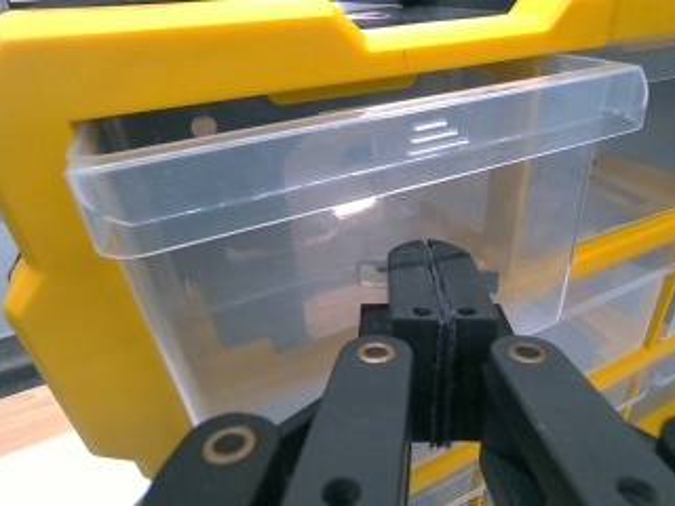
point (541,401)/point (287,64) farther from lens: Point (287,64)
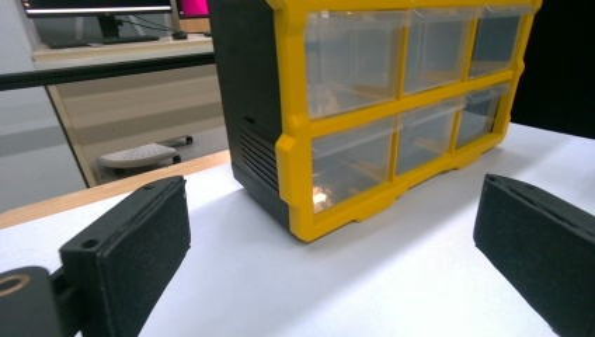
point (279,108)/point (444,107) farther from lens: Point (444,107)
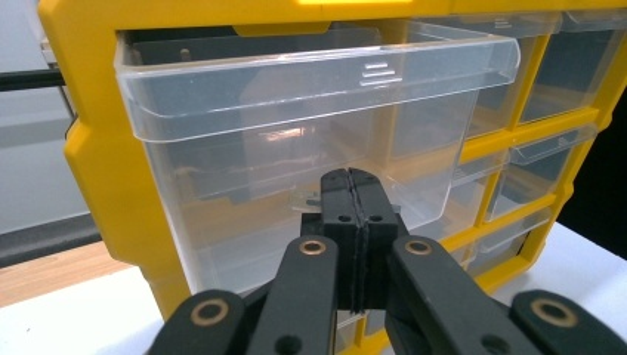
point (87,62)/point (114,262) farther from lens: Point (114,262)
